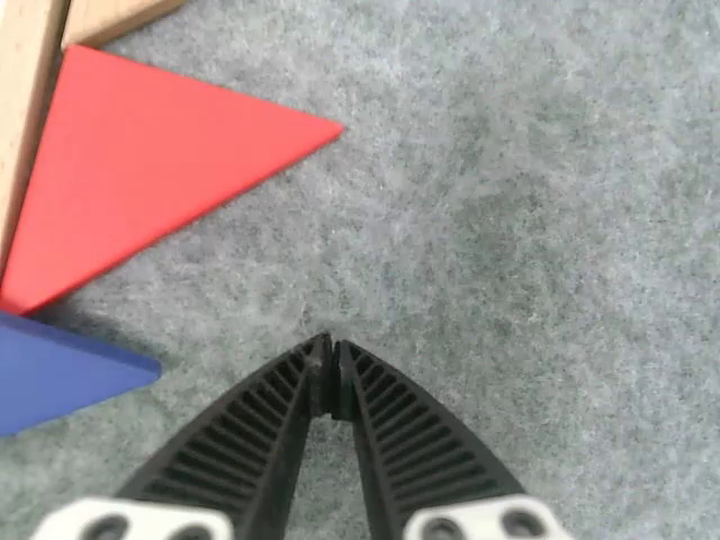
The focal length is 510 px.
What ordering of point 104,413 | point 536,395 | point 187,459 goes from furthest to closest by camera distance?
point 536,395 > point 104,413 > point 187,459

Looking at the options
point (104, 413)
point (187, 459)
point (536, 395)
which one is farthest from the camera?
point (536, 395)

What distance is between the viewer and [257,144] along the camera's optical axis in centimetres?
14.3

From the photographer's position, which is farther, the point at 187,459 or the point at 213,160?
the point at 213,160

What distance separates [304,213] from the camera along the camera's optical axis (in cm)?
15.1

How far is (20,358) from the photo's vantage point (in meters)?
0.12

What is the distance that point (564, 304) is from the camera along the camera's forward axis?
169mm

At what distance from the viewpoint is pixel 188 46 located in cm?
14.7

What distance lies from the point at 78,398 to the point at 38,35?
0.09 m

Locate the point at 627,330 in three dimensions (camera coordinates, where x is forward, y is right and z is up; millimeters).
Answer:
(173, 92, -22)

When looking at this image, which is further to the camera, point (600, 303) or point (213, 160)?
point (600, 303)

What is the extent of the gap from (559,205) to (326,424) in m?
0.10

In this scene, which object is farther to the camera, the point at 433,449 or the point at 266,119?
the point at 266,119

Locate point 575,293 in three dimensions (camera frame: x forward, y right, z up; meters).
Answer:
(0.170, 0.073, -0.009)

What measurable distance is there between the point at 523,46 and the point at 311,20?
73 millimetres

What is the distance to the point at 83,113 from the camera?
13.4 centimetres

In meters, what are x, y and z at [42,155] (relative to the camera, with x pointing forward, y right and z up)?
(0.131, -0.080, 0.028)

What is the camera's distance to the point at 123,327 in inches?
5.33

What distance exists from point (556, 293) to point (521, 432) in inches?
1.82

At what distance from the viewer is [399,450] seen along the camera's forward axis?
90 mm

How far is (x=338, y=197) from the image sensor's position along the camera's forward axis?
6.04 inches

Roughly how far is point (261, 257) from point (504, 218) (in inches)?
3.12
